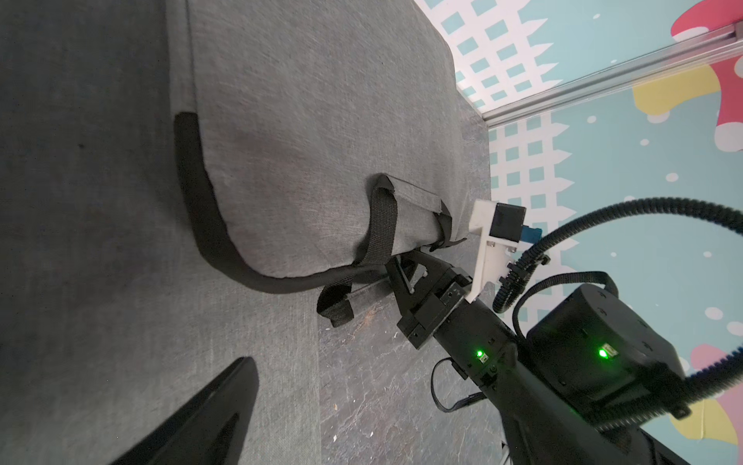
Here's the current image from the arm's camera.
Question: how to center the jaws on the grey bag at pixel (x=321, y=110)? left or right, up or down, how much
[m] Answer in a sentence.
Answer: Move 0.031 m left and 0.076 m up.

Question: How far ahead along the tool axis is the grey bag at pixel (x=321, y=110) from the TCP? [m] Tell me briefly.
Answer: Approx. 0.105 m.

